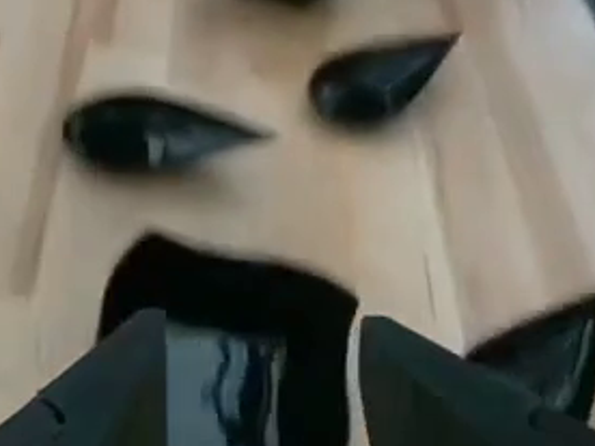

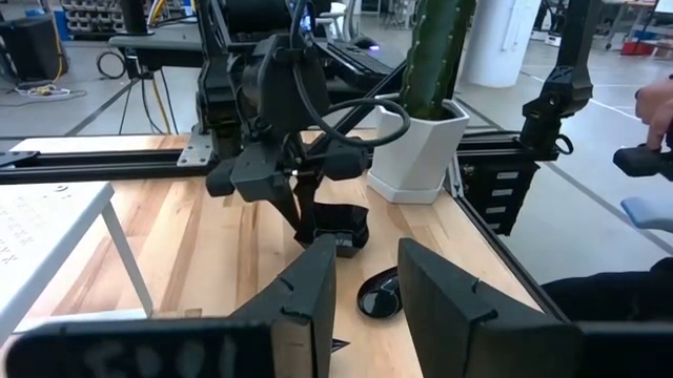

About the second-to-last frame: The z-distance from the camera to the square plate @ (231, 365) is twenty-four centimetres.
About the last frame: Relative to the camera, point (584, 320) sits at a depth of sixty centimetres.
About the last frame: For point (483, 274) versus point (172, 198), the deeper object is point (172, 198).
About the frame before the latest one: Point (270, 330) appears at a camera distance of twenty-five centimetres.
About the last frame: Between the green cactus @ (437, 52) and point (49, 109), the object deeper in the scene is point (49, 109).
